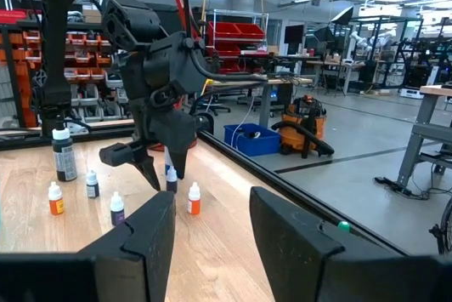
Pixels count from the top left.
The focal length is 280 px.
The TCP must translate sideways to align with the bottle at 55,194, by 203 millimetres left.
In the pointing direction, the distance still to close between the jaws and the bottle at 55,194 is 257 millimetres.
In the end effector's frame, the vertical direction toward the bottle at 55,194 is down.
